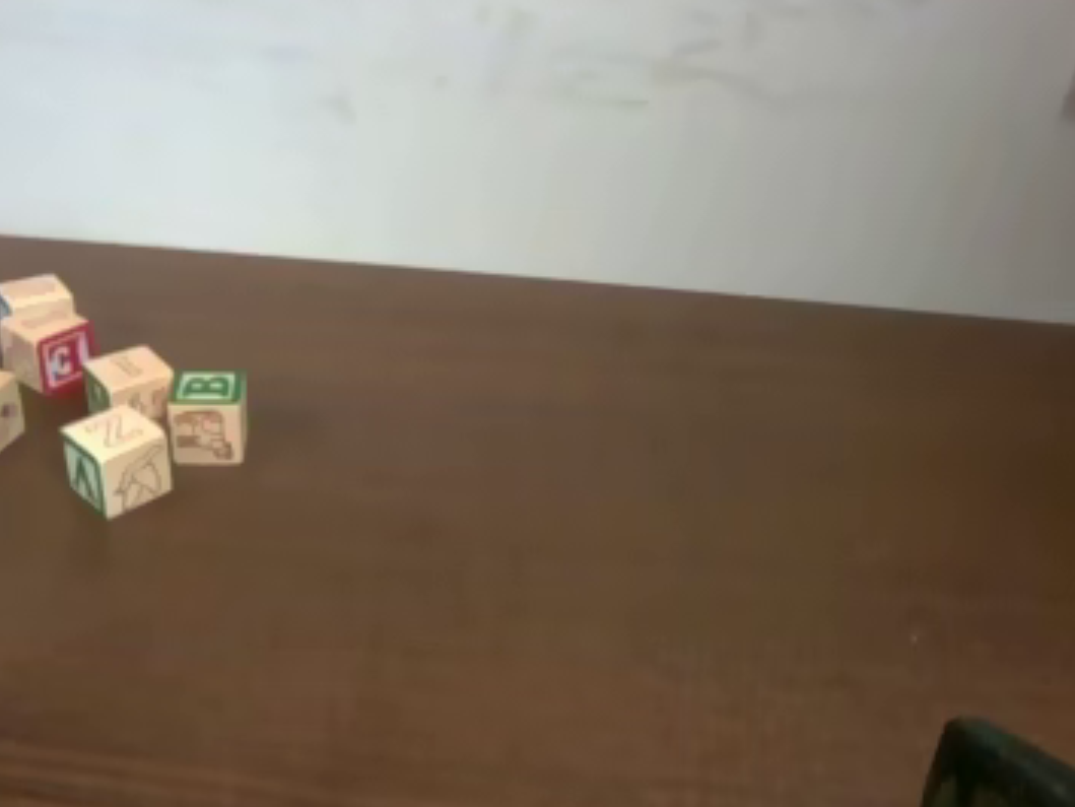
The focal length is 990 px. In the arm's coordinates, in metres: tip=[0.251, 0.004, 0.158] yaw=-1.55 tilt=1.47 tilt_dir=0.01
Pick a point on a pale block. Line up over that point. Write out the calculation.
Pale block: pixel (111, 440)
Going straight down, the gripper lands: below the picture
Error right in the picture ≈ -0.124 m
Error up in the picture ≈ 0.261 m
Picture right, in the arm's axes = (cos(yaw), sin(yaw)) = (cos(-1.55), sin(-1.55)) = (0.021, -1.000)
Picture up, in the arm's axes = (-sin(yaw), cos(yaw)) = (1.000, 0.021)
Move = error right × picture right + error up × picture up = -0.124 × (0.021, -1.000) + 0.261 × (1.000, 0.021) = (0.258, 0.129) m
Goal = tip + move = (0.251, 0.004) + (0.258, 0.129) = (0.509, 0.133) m
Length of the move = √(0.258² + 0.129²) = 0.288 m
Already lined up (within 0.02 m)? 0.288 ≥ 0.02, so no
